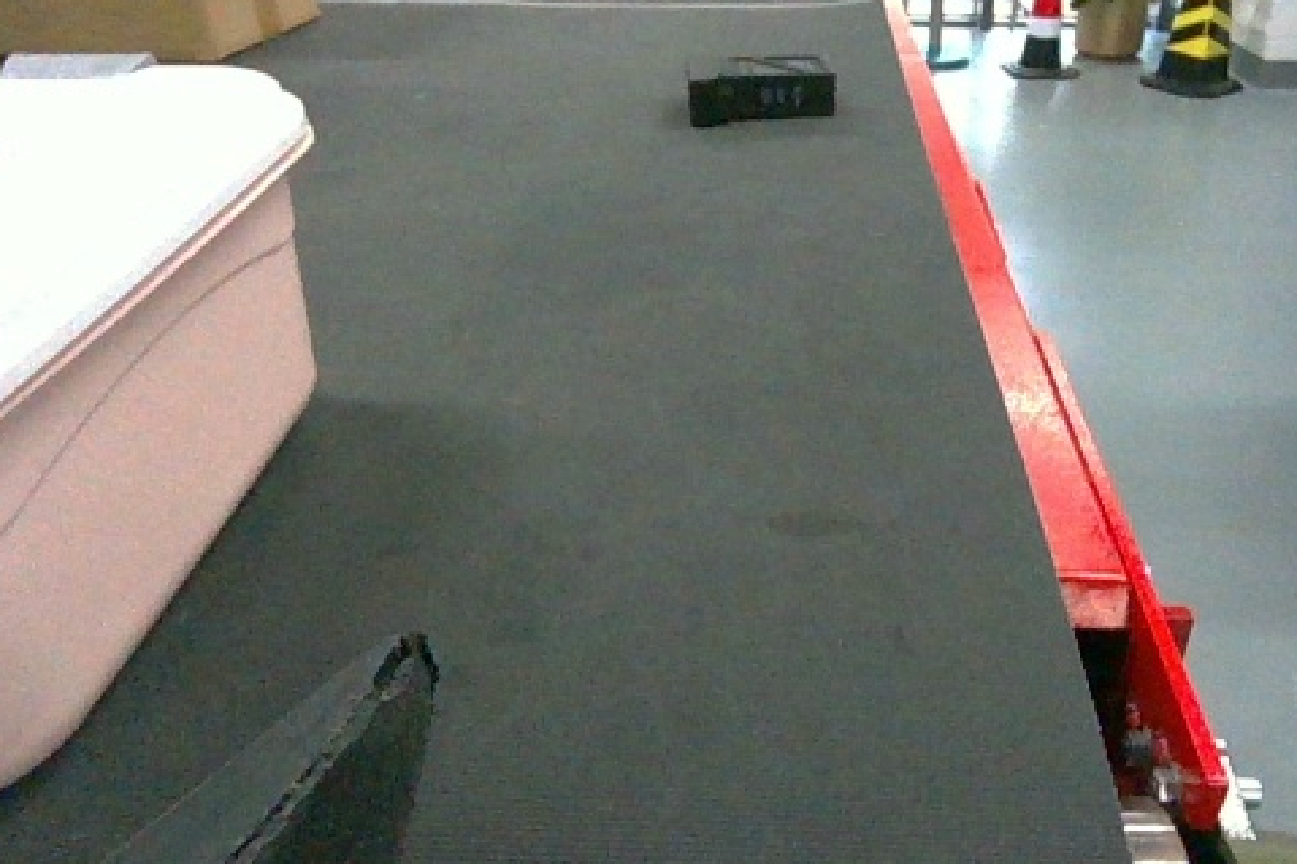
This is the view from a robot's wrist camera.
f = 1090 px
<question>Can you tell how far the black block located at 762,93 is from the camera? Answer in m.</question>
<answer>approximately 0.984 m</answer>
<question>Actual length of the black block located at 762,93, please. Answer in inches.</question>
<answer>approximately 5.3 in</answer>
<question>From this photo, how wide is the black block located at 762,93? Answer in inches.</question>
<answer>approximately 2.5 in</answer>
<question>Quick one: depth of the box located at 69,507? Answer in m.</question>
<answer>approximately 0.337 m</answer>
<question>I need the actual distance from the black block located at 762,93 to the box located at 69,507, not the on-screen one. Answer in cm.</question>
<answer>approximately 75.6 cm</answer>
